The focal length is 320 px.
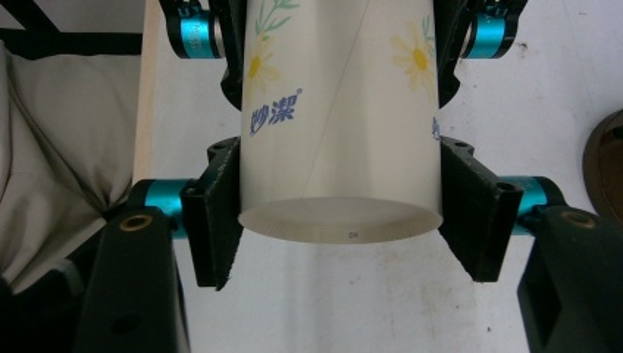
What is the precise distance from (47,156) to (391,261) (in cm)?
37.6

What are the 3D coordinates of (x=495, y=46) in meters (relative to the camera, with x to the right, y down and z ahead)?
(0.060, -0.042, 0.104)

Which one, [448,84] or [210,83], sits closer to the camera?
[448,84]

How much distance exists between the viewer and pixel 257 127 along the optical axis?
0.236ft

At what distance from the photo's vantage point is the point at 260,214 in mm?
77

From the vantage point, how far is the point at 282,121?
6.7 cm

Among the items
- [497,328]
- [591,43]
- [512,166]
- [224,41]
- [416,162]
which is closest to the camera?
[416,162]

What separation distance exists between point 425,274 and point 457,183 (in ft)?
0.409

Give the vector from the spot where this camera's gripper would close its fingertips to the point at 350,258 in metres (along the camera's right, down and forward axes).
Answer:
(0.015, 0.043, 0.079)

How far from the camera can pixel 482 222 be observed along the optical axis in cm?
7.4

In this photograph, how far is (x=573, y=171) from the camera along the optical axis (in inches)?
8.20

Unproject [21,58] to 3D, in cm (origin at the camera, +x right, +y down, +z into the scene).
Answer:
(-35.2, -14.3, 38.6)

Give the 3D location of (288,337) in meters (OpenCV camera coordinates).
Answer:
(-0.013, 0.091, 0.180)

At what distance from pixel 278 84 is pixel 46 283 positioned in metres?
0.061

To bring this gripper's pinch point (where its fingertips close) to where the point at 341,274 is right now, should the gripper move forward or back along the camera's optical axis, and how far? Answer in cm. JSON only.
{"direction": "forward", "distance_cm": 7.7}

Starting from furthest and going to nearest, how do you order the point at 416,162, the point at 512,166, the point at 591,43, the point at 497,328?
the point at 591,43, the point at 512,166, the point at 497,328, the point at 416,162

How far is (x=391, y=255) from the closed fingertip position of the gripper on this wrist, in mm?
98

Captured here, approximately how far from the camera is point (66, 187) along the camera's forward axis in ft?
1.120

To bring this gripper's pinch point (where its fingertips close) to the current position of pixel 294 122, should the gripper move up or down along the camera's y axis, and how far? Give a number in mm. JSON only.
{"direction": "up", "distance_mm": 17}

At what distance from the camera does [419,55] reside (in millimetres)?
72

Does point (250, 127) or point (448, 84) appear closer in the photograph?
point (250, 127)

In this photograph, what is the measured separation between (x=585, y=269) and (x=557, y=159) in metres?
0.194

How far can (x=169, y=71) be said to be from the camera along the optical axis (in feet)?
0.709

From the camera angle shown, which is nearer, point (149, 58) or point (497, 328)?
point (497, 328)

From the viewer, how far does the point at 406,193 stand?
0.067 metres

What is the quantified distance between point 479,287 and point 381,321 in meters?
0.063

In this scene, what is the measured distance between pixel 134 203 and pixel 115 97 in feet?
1.194
